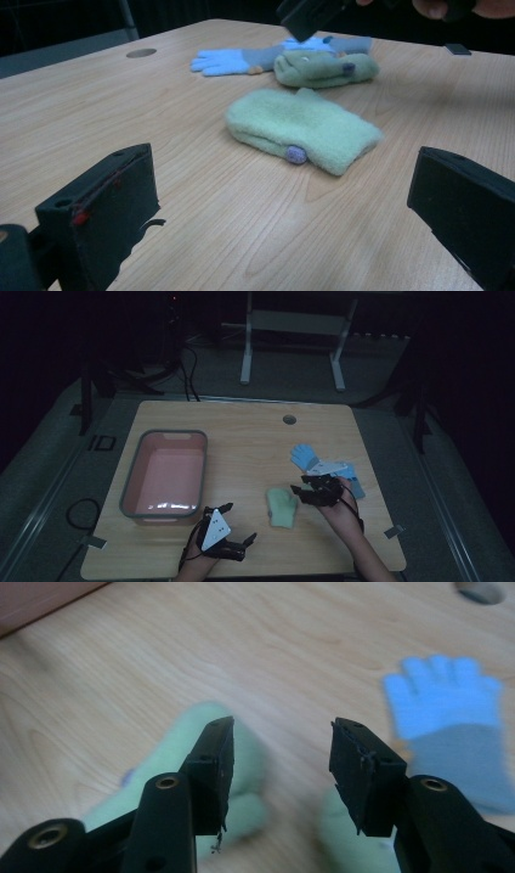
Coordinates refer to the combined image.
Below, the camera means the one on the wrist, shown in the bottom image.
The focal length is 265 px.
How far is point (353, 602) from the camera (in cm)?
26.3
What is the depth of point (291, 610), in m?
0.255
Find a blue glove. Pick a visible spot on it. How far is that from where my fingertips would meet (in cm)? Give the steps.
Where the fingertips would meet: at (278, 742), depth ≈ 11.2 cm
Blue glove: at (451, 717), depth ≈ 18.6 cm
Forward = object depth − fingertip depth = 18.6 − 11.2 = 7.4 cm
Right of the fingertips ≈ 12.9 cm
Down from the fingertips ≈ -1.4 cm
Straight-line distance = √(forward² + right² + down²) = √(7.4² + 12.9² + (-1.4)²) = 14.9 cm
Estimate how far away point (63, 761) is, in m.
0.177
